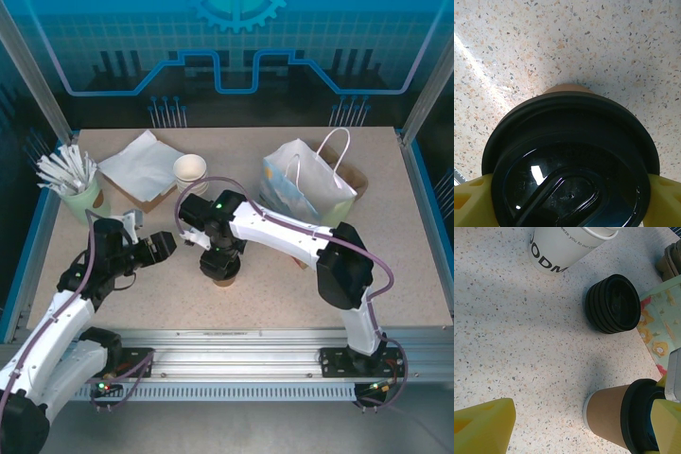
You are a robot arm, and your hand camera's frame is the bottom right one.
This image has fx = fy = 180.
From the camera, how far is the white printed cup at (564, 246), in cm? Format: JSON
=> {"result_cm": 21.6}
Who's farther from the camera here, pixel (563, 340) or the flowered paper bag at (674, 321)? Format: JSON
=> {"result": "flowered paper bag at (674, 321)"}
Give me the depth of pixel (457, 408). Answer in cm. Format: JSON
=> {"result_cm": 18.6}
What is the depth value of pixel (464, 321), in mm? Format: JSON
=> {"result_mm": 206}
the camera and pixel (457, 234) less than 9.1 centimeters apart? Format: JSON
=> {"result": false}
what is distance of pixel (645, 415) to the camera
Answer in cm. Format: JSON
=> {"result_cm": 17.7}
